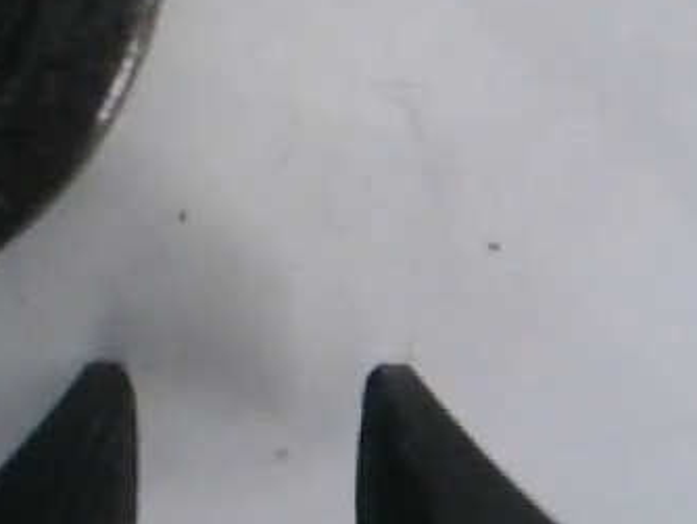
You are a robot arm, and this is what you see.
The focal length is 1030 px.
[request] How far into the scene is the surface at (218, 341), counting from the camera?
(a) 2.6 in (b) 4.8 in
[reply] (b) 4.8 in
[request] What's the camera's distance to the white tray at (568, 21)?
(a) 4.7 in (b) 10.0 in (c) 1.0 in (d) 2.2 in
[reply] (a) 4.7 in
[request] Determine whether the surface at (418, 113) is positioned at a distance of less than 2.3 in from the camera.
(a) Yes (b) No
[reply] (b) No
